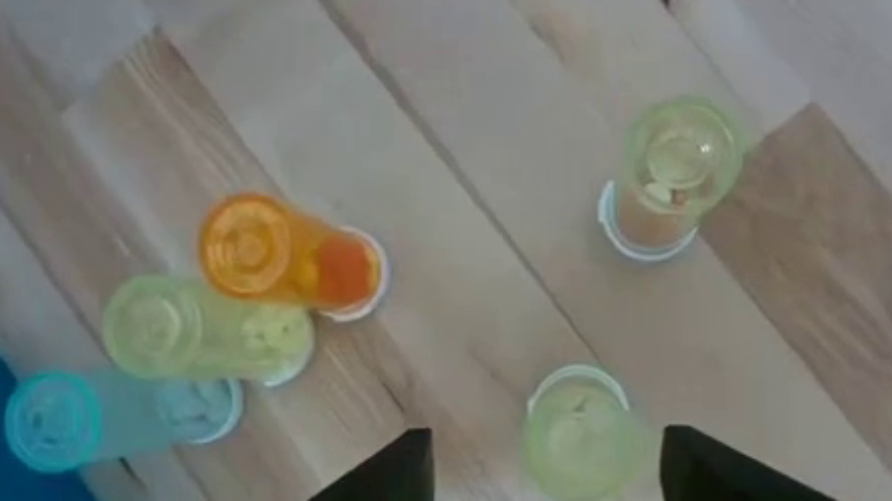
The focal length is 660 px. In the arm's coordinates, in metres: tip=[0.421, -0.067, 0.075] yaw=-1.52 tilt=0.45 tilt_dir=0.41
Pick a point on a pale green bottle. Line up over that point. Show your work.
Pale green bottle: pixel (576, 437)
Going straight down, the gripper lands at: (563, 447)
Gap right in the image ≈ 0.002 m
Gap up in the image ≈ 0.002 m
Image right, in the arm's axes = (cos(yaw), sin(yaw)) = (cos(-1.52), sin(-1.52)) = (0.051, -0.999)
Image up, in the arm's axes = (-sin(yaw), cos(yaw)) = (0.999, 0.051)
Move = gap right × image right + gap up × image up = 0.002 × (0.051, -0.999) + 0.002 × (0.999, 0.051) = (0.002, -0.002) m
New position = tip + move = (0.421, -0.067) + (0.002, -0.002) = (0.423, -0.069) m
Length of the move = √(0.002² + (-0.002)²) = 0.003 m
Already lined up (within 0.02 m)? 0.003 < 0.02, so yes
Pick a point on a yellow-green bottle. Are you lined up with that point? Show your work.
Yellow-green bottle: pixel (200, 328)
Going straight down, the gripper lands at: (563, 447)
Gap right in the image ≈ -0.076 m
Gap up in the image ≈ 0.024 m
Image right, in the arm's axes = (cos(yaw), sin(yaw)) = (cos(-1.52), sin(-1.52)) = (0.051, -0.999)
Image up, in the arm's axes = (-sin(yaw), cos(yaw)) = (0.999, 0.051)
Move = gap right × image right + gap up × image up = -0.076 × (0.051, -0.999) + 0.024 × (0.999, 0.051) = (0.020, 0.077) m
New position = tip + move = (0.421, -0.067) + (0.020, 0.077) = (0.441, 0.010) m
Length of the move = √(0.020² + 0.077²) = 0.080 m
Lined up (within 0.02 m)? 0.080 ≥ 0.02, so no
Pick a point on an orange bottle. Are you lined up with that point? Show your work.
Orange bottle: pixel (281, 255)
Going straight down, the gripper lands at: (563, 447)
Gap right in the image ≈ -0.057 m
Gap up in the image ≈ 0.039 m
Image right, in the arm's axes = (cos(yaw), sin(yaw)) = (cos(-1.52), sin(-1.52)) = (0.051, -0.999)
Image up, in the arm's axes = (-sin(yaw), cos(yaw)) = (0.999, 0.051)
Move = gap right × image right + gap up × image up = -0.057 × (0.051, -0.999) + 0.039 × (0.999, 0.051) = (0.036, 0.059) m
New position = tip + move = (0.421, -0.067) + (0.036, 0.059) = (0.457, -0.008) m
Length of the move = √(0.036² + 0.059²) = 0.069 m
Lined up (within 0.02 m)? 0.069 ≥ 0.02, so no
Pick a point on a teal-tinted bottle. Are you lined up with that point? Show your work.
Teal-tinted bottle: pixel (99, 413)
Going straight down, the gripper lands at: (563, 447)
Gap right in the image ≈ -0.102 m
Gap up in the image ≈ 0.006 m
Image right, in the arm's axes = (cos(yaw), sin(yaw)) = (cos(-1.52), sin(-1.52)) = (0.051, -0.999)
Image up, in the arm's axes = (-sin(yaw), cos(yaw)) = (0.999, 0.051)
Move = gap right × image right + gap up × image up = -0.102 × (0.051, -0.999) + 0.006 × (0.999, 0.051) = (0.001, 0.102) m
New position = tip + move = (0.421, -0.067) + (0.001, 0.102) = (0.422, 0.035) m
Length of the move = √(0.001² + 0.102²) = 0.102 m
Lined up (within 0.02 m)? 0.102 ≥ 0.02, so no
